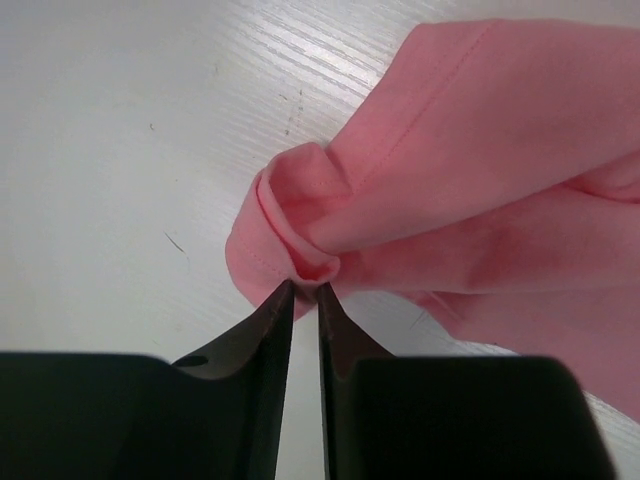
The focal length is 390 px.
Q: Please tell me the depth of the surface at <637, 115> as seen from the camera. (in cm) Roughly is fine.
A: Depth: 12 cm.
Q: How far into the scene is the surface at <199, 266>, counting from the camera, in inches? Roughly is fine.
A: Roughly 8 in.
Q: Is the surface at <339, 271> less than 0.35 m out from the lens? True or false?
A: True
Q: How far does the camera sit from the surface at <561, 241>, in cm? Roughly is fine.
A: That's 14 cm.
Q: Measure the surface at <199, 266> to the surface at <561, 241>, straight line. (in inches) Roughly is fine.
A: Roughly 7 in.
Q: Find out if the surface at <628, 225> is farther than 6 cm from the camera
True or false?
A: True
